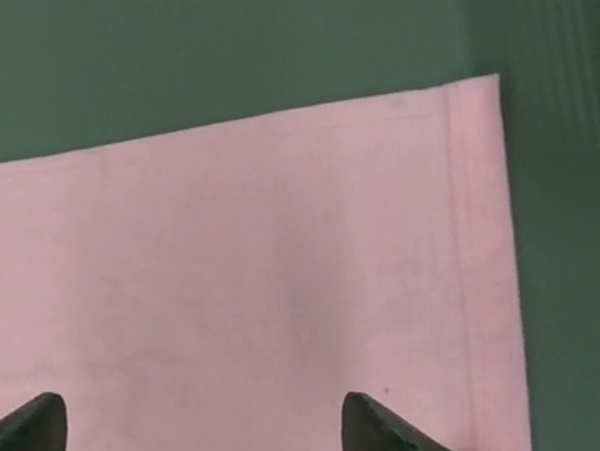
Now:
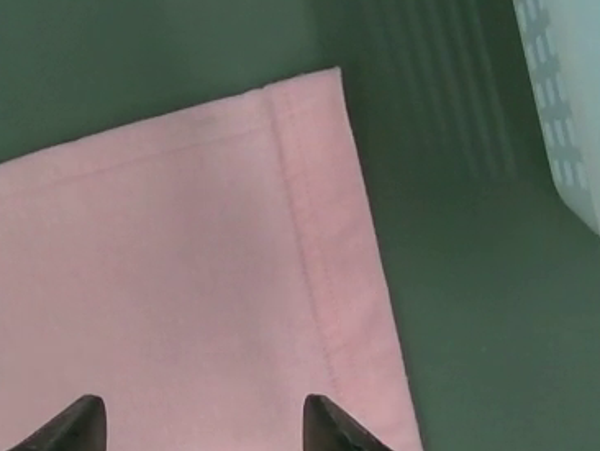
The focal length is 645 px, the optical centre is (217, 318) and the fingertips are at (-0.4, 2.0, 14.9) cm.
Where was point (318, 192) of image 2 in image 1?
[471, 157]
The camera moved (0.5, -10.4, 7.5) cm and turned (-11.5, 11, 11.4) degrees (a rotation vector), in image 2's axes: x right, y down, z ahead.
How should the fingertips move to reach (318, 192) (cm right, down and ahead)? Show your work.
In image 1: (471, 157)
Lens distortion: small
Without the rotation = (471, 157) rotated by (11.5, -11, -11.4) degrees = (301, -14)
Parallax in y = -14 - 192 = -206 px
Pixels from centre = -14 - 318 = -332 px
Depth = (focal length · move down - pixels from centre · move ahead) / parallax = (645 · (-10.4) - (-332) · 7.5) / (-206) = (-6708 - (-2490)) / (-206) = -4218 / (-206) = 20.5 cm
Right of the camera = (x - centre x) · depth / focal length = (318 - 217) · 20.5 / 645 = 3.2 cm
Down from the camera = (y - centre y) · depth / focal length = (192 - 318) · 20.5 / 645 = -4.0 cm
Offset = (right, down, depth) - fingertips = (3.2, -4.0, 20.5) - (-0.4, 2.0, 14.9) = (3.6, -6.0, 5.6) cm
Is that point where the fingertips would close? no
